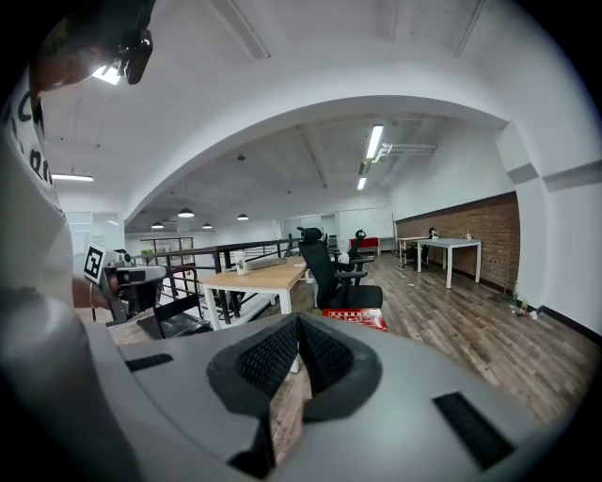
(1) Is the point at (375,244) out past 3 m from the camera? Return JSON.
Solution: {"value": true}
(2) Of the point at (388,197) and the red box at (357,318), which lies nearer to the camera? Return JSON.
Solution: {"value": "red box at (357,318)"}
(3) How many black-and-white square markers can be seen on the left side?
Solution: There is one black-and-white square marker on the left side.
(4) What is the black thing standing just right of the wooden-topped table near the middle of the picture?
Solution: It is a black office chair with a headrest.
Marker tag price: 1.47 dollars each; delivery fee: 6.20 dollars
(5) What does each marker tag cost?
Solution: Each marker tag costs 1.47 dollars.
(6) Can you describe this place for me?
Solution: This is a roomy, open indoor space with white walls, a wide arch overhead and wood-look flooring. There are tables, black office chairs and a dark railing, with a brick section along the right-hand wall. Ceiling lights are on, and a gripper fills the foreground.
